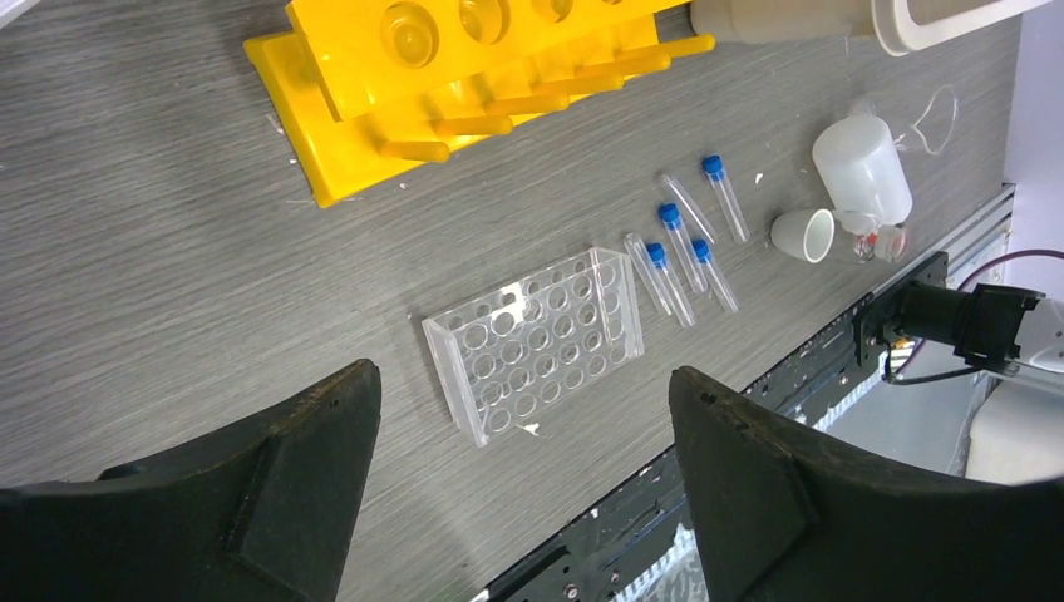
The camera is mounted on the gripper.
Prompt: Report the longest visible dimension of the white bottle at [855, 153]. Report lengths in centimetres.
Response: 9.5cm.

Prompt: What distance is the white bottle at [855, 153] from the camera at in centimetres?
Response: 45.1cm.

